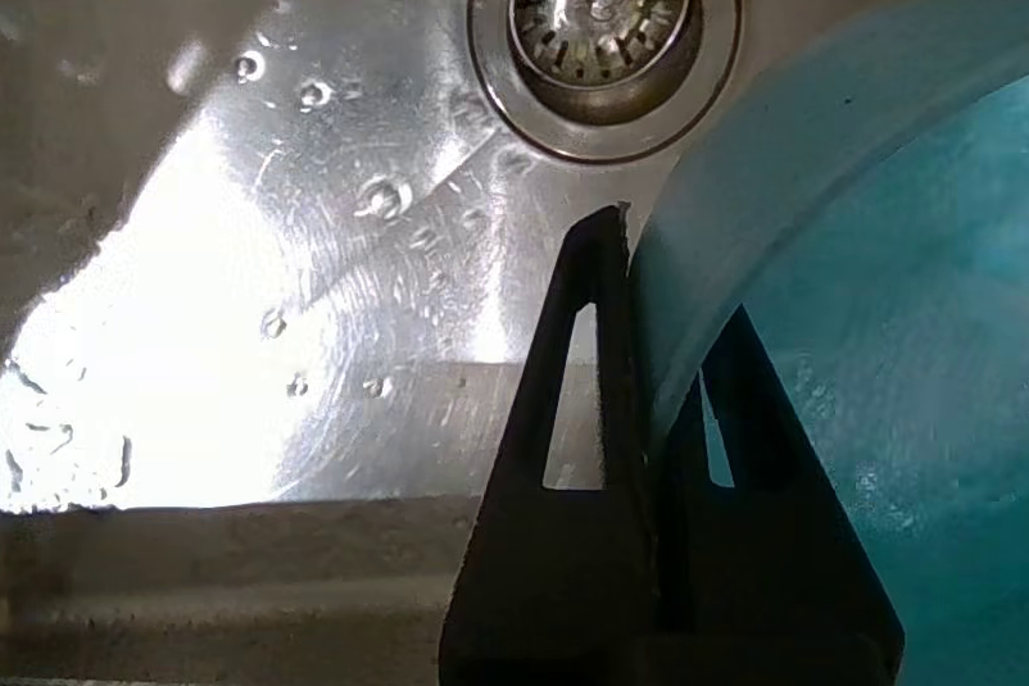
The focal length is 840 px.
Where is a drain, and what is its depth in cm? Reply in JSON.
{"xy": [607, 4], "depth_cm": 32.7}
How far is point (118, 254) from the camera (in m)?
0.305
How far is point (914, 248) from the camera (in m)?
0.154
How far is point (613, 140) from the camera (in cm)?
34.8
